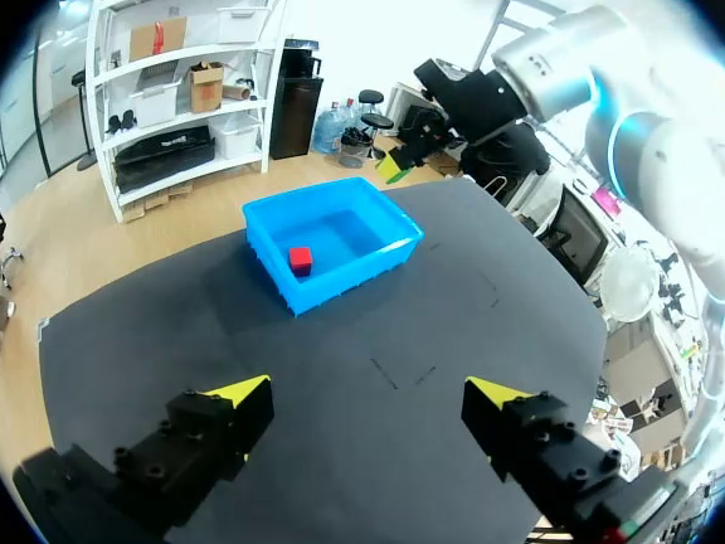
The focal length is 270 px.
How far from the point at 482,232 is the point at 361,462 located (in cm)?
56.5

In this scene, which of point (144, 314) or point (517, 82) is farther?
point (144, 314)

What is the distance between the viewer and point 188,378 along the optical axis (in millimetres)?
243

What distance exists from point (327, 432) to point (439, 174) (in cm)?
258.7

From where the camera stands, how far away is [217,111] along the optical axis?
112.6 centimetres

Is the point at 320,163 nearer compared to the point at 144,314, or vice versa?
the point at 144,314

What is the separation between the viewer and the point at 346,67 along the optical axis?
5.689 feet

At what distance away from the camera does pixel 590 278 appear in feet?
3.246

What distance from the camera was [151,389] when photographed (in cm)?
21.6

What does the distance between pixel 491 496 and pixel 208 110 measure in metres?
1.785

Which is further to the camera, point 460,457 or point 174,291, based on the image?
point 174,291

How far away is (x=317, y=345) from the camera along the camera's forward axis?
31.8 cm

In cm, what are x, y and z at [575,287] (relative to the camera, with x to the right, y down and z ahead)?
(63.6, 3.8, 60.2)

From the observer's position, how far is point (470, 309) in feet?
1.394

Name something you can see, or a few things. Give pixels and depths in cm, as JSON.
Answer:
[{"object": "red cube", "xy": [301, 262], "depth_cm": 35.2}, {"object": "box", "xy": [341, 278], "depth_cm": 33.5}]

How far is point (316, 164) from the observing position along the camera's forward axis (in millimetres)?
1958

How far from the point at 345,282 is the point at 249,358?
0.158 m

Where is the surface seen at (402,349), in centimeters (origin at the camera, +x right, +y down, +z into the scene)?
(5.3, 10.4, 34.4)
